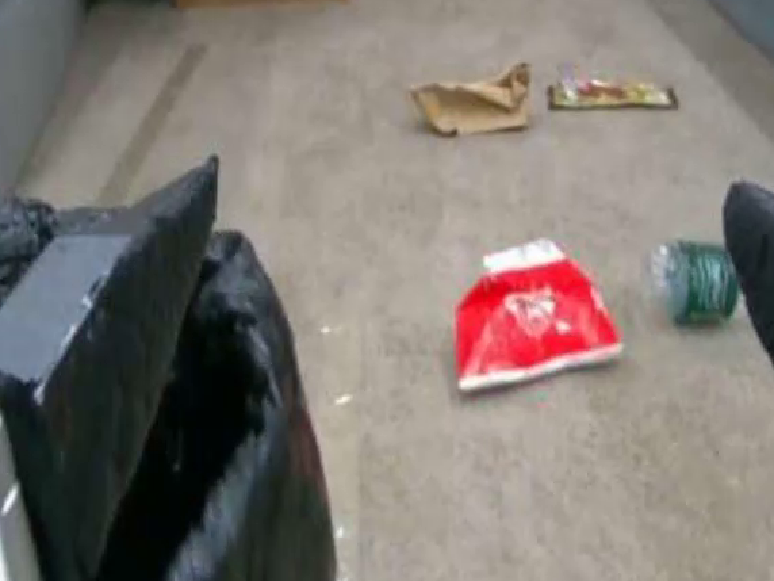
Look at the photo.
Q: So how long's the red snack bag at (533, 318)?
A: The object referred to as the red snack bag at (533, 318) is roughly 15.1cm long.
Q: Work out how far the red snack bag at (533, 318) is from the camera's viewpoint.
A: The distance between the lens and the red snack bag at (533, 318) is 66.2cm.
